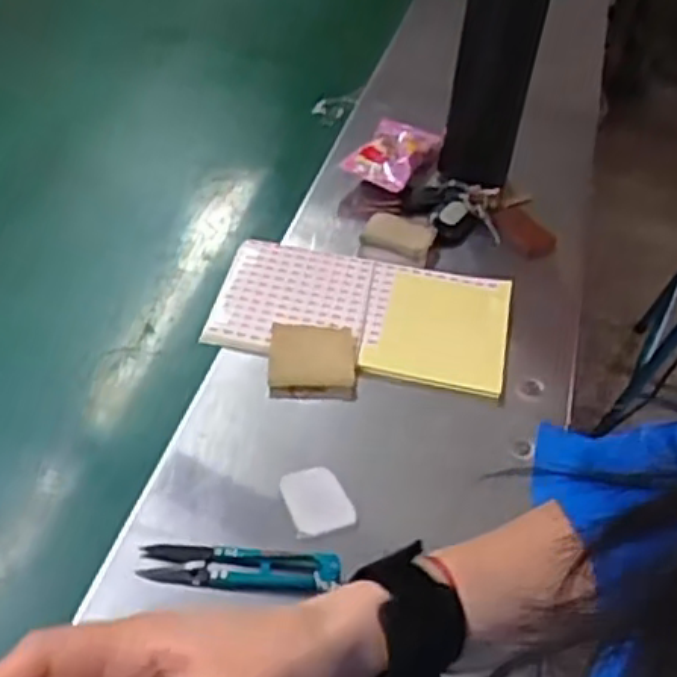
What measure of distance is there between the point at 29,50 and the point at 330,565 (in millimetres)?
720

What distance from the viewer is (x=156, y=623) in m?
0.341

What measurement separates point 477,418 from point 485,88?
0.303 m

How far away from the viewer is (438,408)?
617 millimetres

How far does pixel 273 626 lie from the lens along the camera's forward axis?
0.344 m

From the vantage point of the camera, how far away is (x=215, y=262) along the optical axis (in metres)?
0.730

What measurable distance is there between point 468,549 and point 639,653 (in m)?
0.175

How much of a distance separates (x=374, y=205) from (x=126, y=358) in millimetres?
256

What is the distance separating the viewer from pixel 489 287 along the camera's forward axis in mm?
696

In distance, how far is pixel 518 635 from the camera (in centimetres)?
37.6

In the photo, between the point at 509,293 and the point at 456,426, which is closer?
the point at 456,426

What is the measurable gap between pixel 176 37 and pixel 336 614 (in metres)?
0.888

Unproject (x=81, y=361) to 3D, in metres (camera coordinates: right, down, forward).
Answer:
(-0.206, 0.018, 0.740)

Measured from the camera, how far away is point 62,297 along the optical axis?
2.474ft

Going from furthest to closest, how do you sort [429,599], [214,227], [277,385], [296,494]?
[214,227] > [277,385] > [296,494] > [429,599]

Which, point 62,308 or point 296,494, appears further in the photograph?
point 62,308

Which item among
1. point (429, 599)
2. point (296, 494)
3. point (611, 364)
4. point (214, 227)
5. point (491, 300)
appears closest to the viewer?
point (429, 599)

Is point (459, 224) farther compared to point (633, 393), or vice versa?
point (633, 393)

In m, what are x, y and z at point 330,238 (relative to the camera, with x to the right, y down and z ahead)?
(-0.006, -0.086, 0.789)

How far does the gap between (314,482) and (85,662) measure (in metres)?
0.235

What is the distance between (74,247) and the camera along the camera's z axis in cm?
77.5

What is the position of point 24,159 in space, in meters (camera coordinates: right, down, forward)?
(-0.278, -0.158, 0.821)

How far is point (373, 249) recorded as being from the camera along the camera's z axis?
715mm
